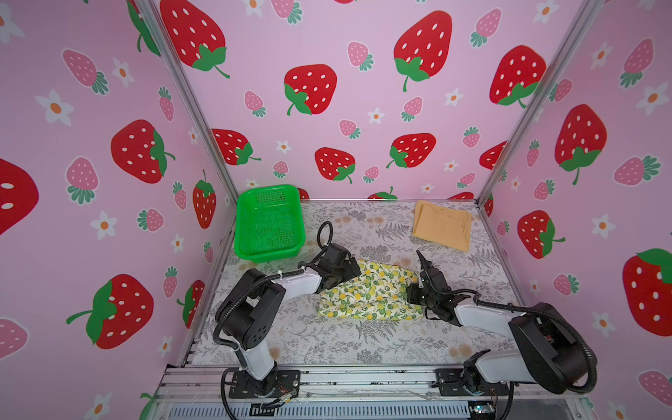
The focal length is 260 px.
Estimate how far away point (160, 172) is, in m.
0.771
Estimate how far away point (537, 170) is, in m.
0.925
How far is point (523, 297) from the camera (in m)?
0.976
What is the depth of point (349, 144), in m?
1.045
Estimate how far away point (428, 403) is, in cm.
72.7
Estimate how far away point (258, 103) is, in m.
0.920
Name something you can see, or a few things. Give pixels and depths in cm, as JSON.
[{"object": "tan yellow skirt", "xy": [452, 228], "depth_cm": 112.0}]
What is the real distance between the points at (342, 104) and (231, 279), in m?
0.777
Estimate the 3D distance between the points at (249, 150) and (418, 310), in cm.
90.6
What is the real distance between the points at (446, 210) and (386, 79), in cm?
63.6
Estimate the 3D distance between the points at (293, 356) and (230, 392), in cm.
19.3
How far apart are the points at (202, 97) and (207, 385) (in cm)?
94.2
